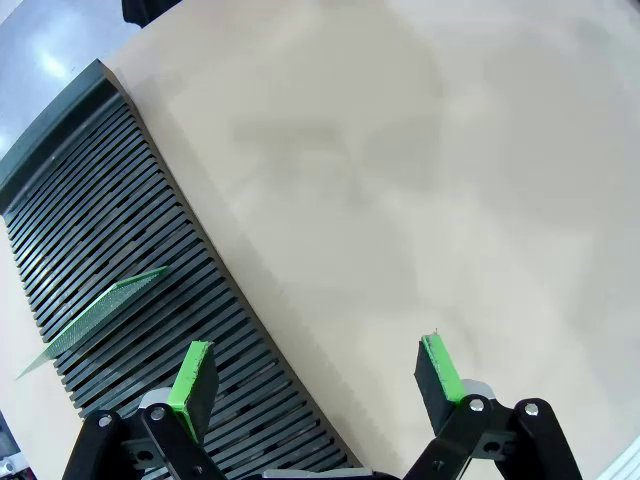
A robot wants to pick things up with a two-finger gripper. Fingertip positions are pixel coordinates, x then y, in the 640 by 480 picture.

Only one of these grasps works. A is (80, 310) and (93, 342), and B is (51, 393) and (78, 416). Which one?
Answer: A

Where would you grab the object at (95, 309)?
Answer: [[72, 316], [101, 339]]

